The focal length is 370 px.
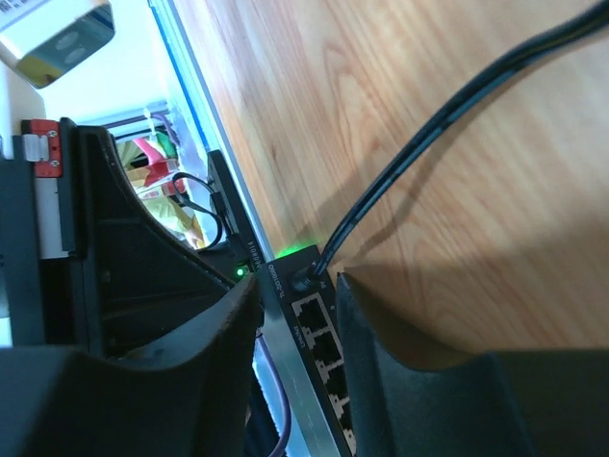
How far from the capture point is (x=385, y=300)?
0.121 metres

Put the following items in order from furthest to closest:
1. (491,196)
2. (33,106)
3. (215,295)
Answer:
(215,295), (33,106), (491,196)

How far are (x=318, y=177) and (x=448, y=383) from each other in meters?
0.104

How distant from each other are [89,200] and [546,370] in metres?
0.151

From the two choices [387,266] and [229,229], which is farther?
[229,229]

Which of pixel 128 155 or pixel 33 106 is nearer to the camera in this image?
pixel 33 106

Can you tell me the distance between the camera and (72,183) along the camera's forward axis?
0.434 feet

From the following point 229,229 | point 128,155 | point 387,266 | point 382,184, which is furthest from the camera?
point 128,155

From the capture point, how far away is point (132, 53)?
44.6 centimetres

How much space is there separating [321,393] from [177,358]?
97 mm

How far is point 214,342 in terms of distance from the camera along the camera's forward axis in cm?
7.8

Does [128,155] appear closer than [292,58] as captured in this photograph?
No

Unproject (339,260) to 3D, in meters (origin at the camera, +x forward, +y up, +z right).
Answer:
(0.146, -0.012, 0.014)

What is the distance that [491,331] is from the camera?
7.9 cm

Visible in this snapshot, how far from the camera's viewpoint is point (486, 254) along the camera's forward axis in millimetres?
73

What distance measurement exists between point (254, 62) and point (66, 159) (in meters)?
0.083

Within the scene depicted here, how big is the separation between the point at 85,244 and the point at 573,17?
0.155 metres

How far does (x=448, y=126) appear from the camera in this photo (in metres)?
0.070

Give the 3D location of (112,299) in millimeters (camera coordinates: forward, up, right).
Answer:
(158, -31, -83)

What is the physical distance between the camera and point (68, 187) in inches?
5.14

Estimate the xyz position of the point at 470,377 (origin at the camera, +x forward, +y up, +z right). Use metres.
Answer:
(0.035, -0.014, 0.016)

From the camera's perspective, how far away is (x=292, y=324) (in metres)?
0.152

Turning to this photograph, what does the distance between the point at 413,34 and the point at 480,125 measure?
23mm
